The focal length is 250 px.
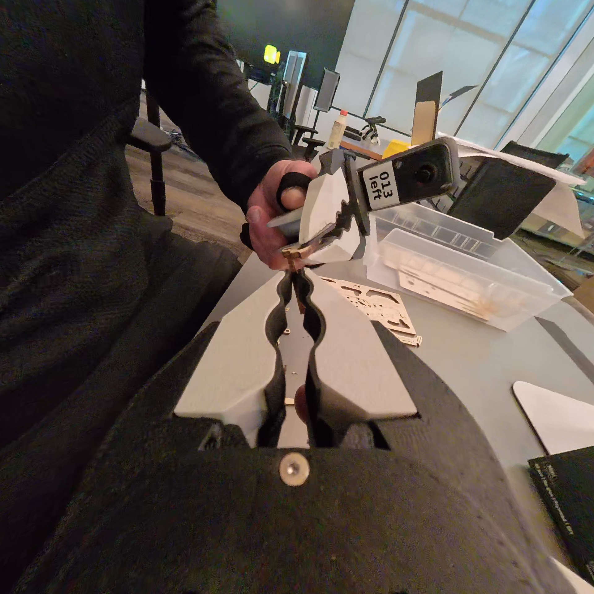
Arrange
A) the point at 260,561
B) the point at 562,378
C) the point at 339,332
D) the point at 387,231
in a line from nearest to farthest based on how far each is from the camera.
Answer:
the point at 260,561
the point at 339,332
the point at 562,378
the point at 387,231

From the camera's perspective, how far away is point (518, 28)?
3353 millimetres

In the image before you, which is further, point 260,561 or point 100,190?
point 100,190

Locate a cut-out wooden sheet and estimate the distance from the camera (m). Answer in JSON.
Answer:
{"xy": [376, 305], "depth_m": 0.379}

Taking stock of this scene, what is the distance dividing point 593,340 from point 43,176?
0.84 meters

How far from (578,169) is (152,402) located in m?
6.07

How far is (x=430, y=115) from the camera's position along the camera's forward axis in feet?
2.85

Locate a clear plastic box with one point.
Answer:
(466, 273)

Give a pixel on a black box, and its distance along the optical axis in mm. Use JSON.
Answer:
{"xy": [566, 501], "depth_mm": 209}

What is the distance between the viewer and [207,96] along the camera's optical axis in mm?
269

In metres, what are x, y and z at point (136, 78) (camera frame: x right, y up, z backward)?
(-0.116, 0.158, -0.180)

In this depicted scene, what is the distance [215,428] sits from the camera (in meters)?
0.06

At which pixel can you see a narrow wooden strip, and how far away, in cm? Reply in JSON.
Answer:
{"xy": [299, 295], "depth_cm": 13.4}

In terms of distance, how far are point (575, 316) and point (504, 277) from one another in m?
0.41

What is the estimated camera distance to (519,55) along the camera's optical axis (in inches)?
137.35

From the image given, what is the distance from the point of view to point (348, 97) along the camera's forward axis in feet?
13.24

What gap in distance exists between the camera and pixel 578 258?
392.7cm

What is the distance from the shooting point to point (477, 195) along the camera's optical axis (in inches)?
22.41

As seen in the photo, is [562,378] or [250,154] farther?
[562,378]

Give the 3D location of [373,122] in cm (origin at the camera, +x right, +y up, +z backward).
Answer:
(58.3, 132.3, -189.1)

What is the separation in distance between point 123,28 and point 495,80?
554.1cm
